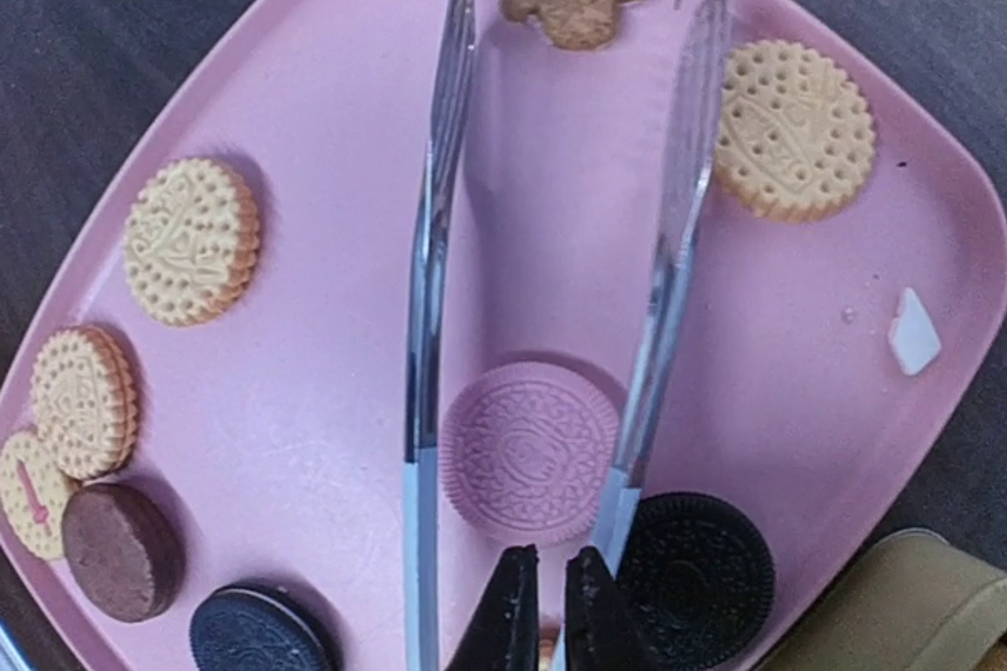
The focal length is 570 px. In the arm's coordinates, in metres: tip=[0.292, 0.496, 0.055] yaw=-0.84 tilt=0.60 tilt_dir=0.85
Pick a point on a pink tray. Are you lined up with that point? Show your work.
Pink tray: pixel (269, 453)
Spot straight below the gripper: (561, 523)
Error right in the image ≈ -0.078 m
Error up in the image ≈ 0.013 m
Image right, in the arm's axes = (cos(yaw), sin(yaw)) = (cos(-0.84), sin(-0.84)) = (0.667, -0.745)
Image up, in the arm's axes = (-sin(yaw), cos(yaw)) = (0.745, 0.667)
Move = error right · image right + error up · image up = -0.078 · (0.667, -0.745) + 0.013 · (0.745, 0.667) = (-0.042, 0.067) m
Goal = tip + move = (0.292, 0.496) + (-0.042, 0.067) = (0.250, 0.563) m
Distance to move = √((-0.042)² + 0.067²) = 0.079 m
Lined up (within 0.02 m)? 0.079 ≥ 0.02, so no
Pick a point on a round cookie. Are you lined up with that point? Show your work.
Round cookie: pixel (190, 244)
Spot straight below the gripper: (561, 523)
Error right in the image ≈ -0.099 m
Error up in the image ≈ 0.068 m
Image right, in the arm's axes = (cos(yaw), sin(yaw)) = (cos(-0.84), sin(-0.84)) = (0.667, -0.745)
Image up, in the arm's axes = (-sin(yaw), cos(yaw)) = (0.745, 0.667)
Move = error right · image right + error up · image up = -0.099 · (0.667, -0.745) + 0.068 · (0.745, 0.667) = (-0.015, 0.119) m
Goal = tip + move = (0.292, 0.496) + (-0.015, 0.119) = (0.277, 0.615) m
Distance to move = √((-0.015)² + 0.119²) = 0.120 m
Lined up (within 0.02 m)? 0.120 ≥ 0.02, so no
